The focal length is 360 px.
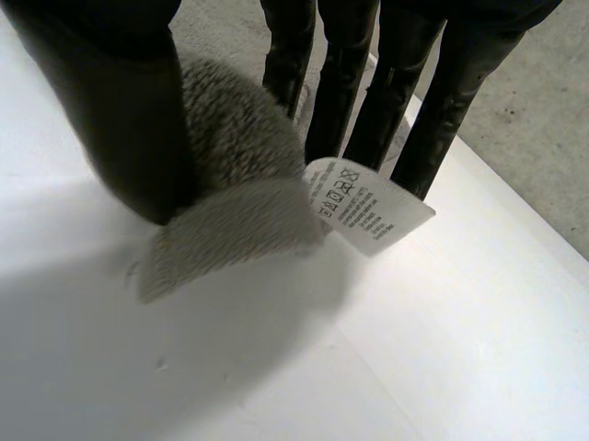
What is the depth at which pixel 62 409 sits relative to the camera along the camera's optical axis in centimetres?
8.3

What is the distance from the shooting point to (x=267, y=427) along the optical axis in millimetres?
101

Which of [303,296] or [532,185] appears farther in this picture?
[532,185]

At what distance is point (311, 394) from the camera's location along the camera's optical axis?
0.116m

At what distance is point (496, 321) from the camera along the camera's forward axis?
0.219 metres

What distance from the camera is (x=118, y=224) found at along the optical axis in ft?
0.392

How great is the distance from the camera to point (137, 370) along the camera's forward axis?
94 millimetres

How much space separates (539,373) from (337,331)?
0.148 meters

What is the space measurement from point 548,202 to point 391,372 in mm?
539

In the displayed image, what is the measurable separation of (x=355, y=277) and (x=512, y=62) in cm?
54.4

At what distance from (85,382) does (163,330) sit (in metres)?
0.023

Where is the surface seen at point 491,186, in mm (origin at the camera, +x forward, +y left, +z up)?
(490, -273, 43)

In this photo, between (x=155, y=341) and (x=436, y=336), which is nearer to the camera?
(x=155, y=341)

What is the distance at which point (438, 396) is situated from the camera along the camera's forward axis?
148 mm

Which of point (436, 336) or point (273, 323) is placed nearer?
point (273, 323)

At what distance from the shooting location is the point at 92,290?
0.101 meters

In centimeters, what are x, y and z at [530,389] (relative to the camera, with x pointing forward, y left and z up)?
(19.0, -12.6, -9.1)
